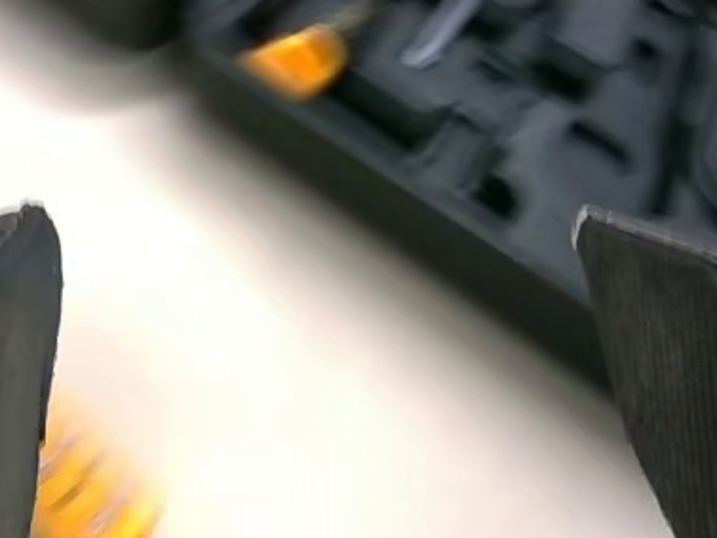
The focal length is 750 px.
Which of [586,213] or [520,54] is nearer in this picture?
[586,213]

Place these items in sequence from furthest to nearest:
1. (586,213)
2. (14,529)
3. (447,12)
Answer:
(447,12)
(586,213)
(14,529)

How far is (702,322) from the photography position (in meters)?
0.07

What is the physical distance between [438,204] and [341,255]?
0.085 ft

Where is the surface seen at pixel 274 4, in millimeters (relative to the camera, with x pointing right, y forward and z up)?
(-23, 202, 72)

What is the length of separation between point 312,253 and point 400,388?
0.04 meters

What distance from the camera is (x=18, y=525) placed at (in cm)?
7.2

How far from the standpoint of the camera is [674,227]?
8.4 cm

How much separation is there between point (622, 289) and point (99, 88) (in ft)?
0.45

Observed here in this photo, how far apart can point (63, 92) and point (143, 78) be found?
0.02 meters

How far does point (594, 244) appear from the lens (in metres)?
0.10

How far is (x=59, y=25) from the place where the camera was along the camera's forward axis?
18.4 cm

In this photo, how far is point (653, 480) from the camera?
84mm

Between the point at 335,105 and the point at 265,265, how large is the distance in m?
0.05

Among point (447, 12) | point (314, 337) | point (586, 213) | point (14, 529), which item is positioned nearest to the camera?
point (14, 529)

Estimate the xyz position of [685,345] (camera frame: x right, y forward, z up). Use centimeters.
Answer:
(3.2, 7.8, -0.8)

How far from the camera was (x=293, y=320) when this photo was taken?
16.6 cm

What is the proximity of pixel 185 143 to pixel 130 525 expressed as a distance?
94 mm

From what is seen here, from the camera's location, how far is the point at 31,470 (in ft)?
0.25

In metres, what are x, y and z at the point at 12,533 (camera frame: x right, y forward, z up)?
(-0.034, 0.069, -0.026)

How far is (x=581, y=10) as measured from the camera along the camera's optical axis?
24.9cm

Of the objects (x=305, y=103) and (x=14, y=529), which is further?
(x=305, y=103)

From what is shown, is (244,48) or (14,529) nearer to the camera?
(14,529)
